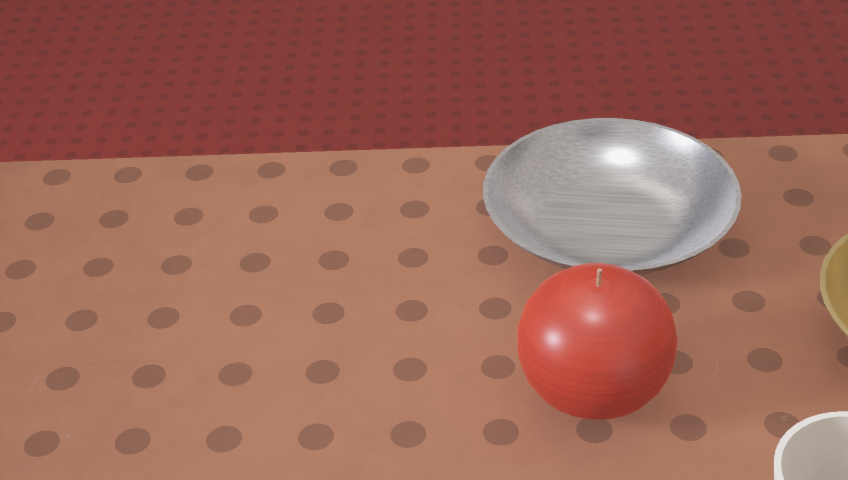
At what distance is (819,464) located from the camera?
597 mm

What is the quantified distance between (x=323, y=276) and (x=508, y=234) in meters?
0.118

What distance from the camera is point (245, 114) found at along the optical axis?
2164 mm

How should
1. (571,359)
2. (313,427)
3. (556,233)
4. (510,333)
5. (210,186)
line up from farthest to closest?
(210,186)
(556,233)
(510,333)
(313,427)
(571,359)

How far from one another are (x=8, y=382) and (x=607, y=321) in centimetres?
34.3

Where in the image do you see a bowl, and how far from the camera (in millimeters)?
(612, 194), 852 millimeters

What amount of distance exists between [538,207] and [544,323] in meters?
0.186

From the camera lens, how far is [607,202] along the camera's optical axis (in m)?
0.846

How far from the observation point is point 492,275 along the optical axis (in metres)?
0.801

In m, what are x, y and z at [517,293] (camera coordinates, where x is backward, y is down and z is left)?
(-0.787, 0.032, -0.056)

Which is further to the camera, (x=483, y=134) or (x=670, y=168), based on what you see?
(x=483, y=134)

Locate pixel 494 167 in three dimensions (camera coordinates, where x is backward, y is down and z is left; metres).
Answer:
(-0.838, -0.046, -0.045)

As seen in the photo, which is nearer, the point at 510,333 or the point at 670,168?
the point at 510,333

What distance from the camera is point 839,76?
216.7 centimetres

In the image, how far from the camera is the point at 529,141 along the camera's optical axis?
86.3 cm

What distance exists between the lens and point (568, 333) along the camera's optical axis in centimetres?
65.9

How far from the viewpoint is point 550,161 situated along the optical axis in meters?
0.866

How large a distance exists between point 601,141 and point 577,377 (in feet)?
0.841
